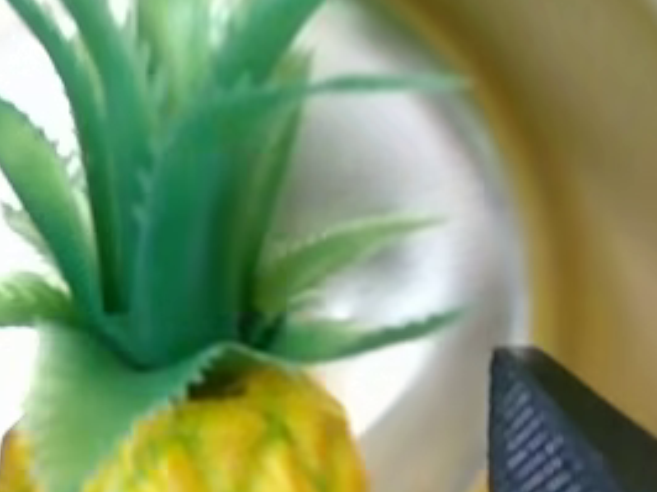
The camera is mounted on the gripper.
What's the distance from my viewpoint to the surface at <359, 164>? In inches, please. 6.7 in
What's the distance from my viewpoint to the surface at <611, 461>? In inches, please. 3.3 in
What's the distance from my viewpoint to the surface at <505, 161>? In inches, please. 6.6 in
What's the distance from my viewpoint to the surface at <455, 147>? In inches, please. 6.7 in
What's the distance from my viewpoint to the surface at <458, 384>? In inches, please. 7.0 in
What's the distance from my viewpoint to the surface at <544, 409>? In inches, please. 3.8 in
